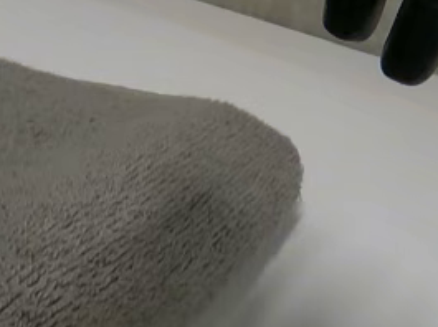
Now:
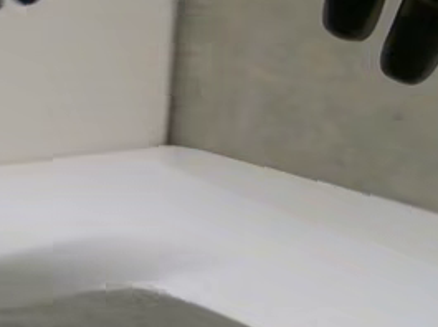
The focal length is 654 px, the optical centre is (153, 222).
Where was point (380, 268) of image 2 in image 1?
[69, 7]
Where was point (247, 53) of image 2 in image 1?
out of view
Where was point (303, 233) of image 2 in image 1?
out of view
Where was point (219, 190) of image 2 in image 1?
out of view
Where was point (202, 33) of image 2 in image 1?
out of view
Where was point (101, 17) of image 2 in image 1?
out of view
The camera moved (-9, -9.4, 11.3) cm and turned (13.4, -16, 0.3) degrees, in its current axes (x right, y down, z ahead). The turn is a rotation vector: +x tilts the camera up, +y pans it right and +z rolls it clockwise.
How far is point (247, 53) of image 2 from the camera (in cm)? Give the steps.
Match in image 1: out of view, so can't triangulate
Depth ≈ 88.4 cm
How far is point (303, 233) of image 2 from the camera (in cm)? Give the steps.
Match in image 1: out of view, so can't triangulate
Depth ≈ 61.1 cm
